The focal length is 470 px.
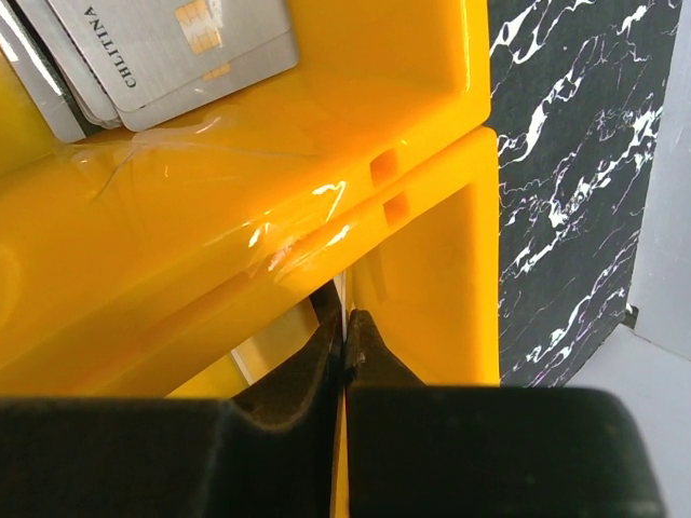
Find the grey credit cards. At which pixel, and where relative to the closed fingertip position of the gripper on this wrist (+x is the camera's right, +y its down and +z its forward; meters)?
(181, 43), offset (-0.040, -0.072, -0.032)

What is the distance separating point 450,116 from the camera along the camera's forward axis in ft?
0.326

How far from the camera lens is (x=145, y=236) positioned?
83mm

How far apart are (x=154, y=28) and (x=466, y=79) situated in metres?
0.074

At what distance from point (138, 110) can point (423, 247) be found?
8.5 cm

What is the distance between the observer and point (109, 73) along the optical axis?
0.365ft

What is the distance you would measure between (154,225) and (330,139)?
0.126 feet

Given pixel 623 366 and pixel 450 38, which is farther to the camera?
pixel 623 366

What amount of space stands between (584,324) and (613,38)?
267 millimetres

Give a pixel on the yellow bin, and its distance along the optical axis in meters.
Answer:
[181, 237], 0.081 meters

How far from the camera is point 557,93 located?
261mm

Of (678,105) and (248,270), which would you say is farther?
(678,105)

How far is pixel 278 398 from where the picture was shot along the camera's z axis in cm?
7.7

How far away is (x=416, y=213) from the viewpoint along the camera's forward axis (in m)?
0.102

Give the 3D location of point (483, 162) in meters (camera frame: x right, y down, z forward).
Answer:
(0.033, -0.023, 0.110)

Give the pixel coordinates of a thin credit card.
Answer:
[343, 305]

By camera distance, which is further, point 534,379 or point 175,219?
point 534,379

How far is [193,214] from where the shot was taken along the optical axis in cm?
8.6

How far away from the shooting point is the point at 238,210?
83mm

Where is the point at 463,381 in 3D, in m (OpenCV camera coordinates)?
(0.043, 0.045, 0.168)
